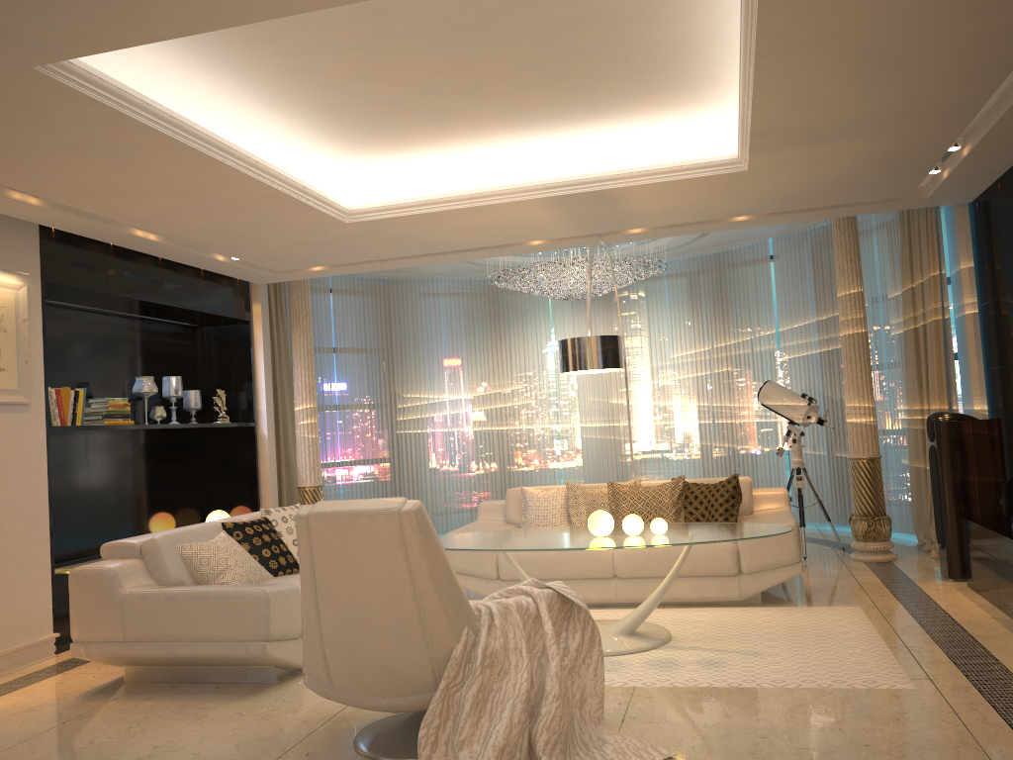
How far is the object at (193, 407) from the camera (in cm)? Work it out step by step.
Opposite edges: (191, 389), (193, 423)
Real span: about 29.0 cm
Span in pixels = sqrt((193 - 191)^2 + (423 - 389)^2) = 34 px
Focal length: about 880 px
Depth = focal length * real span / span in pixels = 880 * 29.0 / 34 = 750.6 cm
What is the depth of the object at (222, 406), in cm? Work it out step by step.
Opposite edges: (218, 389), (223, 423)
Real span: about 29.6 cm
Span in pixels = sqrt((223 - 218)^2 + (423 - 389)^2) = 34 px
Depth = focal length * real span / span in pixels = 880 * 29.6 / 34 = 766.1 cm
